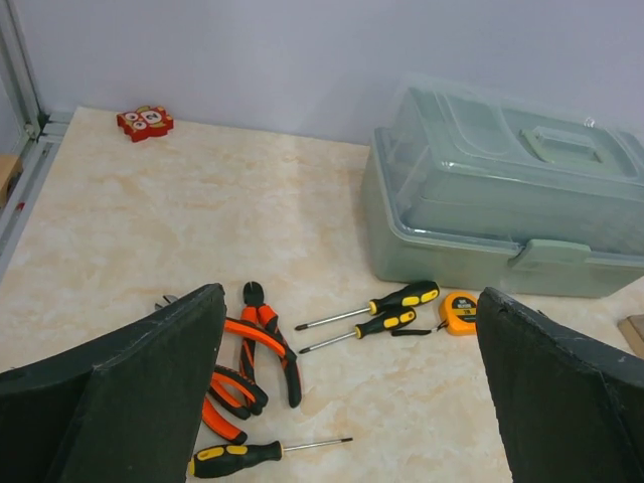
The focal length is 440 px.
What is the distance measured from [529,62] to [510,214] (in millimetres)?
344

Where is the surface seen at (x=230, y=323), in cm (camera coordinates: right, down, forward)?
(-9.5, 8.7, 46.4)

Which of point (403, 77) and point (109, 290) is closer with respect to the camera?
point (109, 290)

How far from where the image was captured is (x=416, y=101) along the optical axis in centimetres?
51.9

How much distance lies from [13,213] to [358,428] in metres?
0.49

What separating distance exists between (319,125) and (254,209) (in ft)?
0.71

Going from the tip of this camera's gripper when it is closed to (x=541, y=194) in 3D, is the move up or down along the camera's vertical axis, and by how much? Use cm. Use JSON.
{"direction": "up", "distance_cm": 7.2}

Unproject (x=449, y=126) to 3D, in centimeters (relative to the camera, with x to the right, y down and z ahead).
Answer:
(14.4, -13.0, 48.4)

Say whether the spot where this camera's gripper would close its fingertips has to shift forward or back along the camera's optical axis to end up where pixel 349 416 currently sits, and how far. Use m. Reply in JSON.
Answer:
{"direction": "forward", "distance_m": 0.316}

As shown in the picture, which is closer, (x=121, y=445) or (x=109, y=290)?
(x=121, y=445)

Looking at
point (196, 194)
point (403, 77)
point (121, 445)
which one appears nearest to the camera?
point (121, 445)

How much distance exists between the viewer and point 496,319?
0.408ft

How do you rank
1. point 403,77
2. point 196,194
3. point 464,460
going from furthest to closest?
1. point 403,77
2. point 196,194
3. point 464,460

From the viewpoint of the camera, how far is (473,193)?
0.46m

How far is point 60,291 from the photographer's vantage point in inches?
19.12

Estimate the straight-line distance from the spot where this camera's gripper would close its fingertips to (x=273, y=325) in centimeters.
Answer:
35.9

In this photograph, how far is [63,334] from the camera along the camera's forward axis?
456mm

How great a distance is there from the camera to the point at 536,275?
22.87 inches

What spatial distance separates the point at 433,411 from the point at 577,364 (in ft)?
1.47

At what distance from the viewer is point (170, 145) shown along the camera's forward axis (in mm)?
670

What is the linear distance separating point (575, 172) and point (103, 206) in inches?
22.67

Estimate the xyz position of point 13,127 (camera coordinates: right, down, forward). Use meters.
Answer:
(-0.447, -0.166, 0.650)

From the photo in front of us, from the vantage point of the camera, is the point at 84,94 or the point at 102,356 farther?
the point at 84,94

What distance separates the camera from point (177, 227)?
0.57 metres

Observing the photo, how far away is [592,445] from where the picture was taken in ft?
0.25

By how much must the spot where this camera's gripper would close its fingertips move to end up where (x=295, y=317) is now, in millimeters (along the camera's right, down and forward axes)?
(-40, 72, 379)

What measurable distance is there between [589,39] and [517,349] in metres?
0.76
